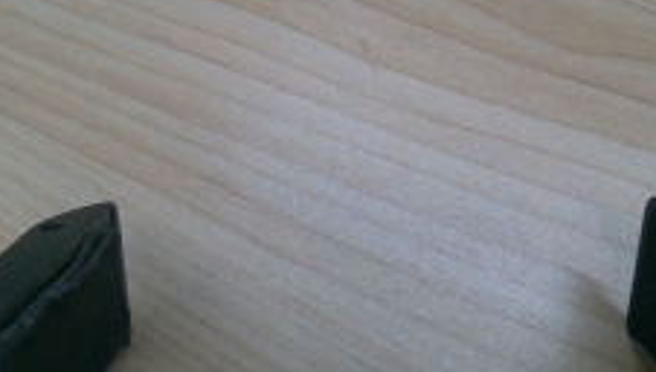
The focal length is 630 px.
Q1. what depth is point x=300, y=97 at
Give it in inches. Reply in plain English.
A1. Relative to the camera, point x=300, y=97 sits at a depth of 4.8 inches.

Q2. How far would I have to move to get from point x=576, y=13 to point x=471, y=289 in a straight line, in inches? Reply in plain English.
A2. The Euclidean distance from point x=576, y=13 to point x=471, y=289 measures 2.7 inches.

Q3. Where along the depth axis is point x=593, y=24, counting from the camera, in inches? Reply in plain English.
A3. The range from the camera to point x=593, y=24 is 5.2 inches.

